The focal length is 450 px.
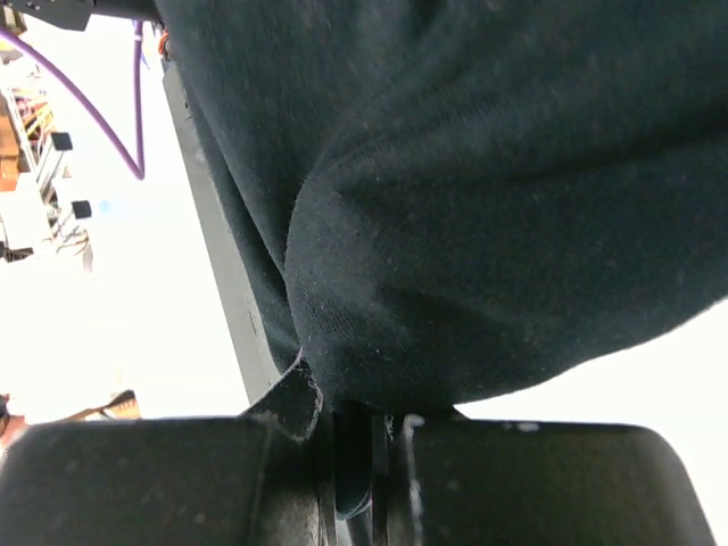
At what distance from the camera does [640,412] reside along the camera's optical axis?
0.174m

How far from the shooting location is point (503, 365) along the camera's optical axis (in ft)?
0.299

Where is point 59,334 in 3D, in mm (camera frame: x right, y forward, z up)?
(-690, 1006, -139)

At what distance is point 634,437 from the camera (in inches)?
1.31

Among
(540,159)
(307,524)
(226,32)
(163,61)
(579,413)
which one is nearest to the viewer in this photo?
(307,524)

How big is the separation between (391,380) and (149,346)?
25.78 inches

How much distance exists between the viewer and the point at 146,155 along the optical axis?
0.478 m

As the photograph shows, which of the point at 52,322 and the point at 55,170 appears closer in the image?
the point at 55,170

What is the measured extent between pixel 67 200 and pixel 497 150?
805 millimetres

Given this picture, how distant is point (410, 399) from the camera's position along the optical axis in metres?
0.084

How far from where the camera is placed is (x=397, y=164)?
9.1 cm

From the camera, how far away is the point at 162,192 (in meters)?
0.469

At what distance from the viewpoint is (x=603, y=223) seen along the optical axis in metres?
0.088

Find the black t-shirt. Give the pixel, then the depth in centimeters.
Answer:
(512, 205), 8.8 centimeters

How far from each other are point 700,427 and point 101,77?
0.638m

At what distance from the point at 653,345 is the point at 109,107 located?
23.38 inches

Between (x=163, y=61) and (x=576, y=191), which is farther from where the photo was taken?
(x=163, y=61)

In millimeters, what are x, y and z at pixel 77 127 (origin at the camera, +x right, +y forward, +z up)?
(-417, 646, 215)
